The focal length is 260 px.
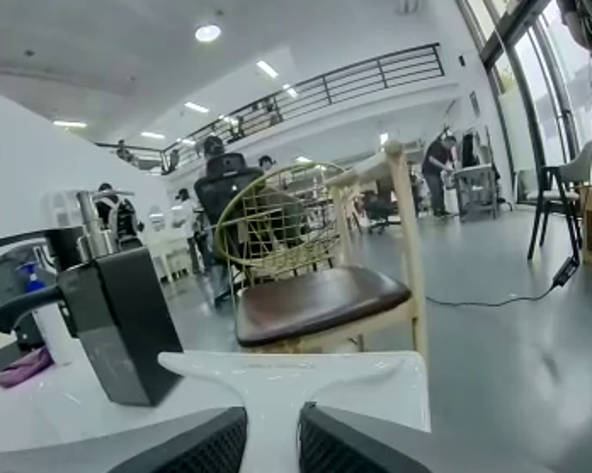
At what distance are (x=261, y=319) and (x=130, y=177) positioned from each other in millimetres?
5005

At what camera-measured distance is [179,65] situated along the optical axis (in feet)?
18.78

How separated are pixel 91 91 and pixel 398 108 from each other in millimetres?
7681

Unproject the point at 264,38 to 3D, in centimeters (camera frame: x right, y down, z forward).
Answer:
(-66.2, -473.8, 540.3)

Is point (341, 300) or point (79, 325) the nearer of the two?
point (79, 325)

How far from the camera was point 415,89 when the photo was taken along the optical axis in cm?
488.5

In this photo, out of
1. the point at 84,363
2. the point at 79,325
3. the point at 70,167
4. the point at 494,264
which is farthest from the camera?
the point at 70,167

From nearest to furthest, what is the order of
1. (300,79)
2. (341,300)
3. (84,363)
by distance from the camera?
(84,363) → (341,300) → (300,79)

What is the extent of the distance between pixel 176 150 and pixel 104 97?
2629 millimetres

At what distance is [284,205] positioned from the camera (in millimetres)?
1672

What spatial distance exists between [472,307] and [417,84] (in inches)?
209.76

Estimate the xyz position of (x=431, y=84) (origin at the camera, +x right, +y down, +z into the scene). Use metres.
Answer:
(2.799, -3.210, 4.749)

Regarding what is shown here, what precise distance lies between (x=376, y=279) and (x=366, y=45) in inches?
254.27

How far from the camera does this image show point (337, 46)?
5.32 metres

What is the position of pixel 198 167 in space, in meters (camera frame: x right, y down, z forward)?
(-2.643, -1.941, 6.701)

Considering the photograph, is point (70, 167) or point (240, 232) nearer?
point (240, 232)

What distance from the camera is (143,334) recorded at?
0.19 m

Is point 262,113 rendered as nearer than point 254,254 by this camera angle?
No

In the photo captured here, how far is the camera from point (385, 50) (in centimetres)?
501.0

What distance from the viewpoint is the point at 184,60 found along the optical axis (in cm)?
561.5

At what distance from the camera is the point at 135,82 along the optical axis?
5823 mm

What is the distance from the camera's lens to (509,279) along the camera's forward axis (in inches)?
54.34

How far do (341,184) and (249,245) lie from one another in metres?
1.25
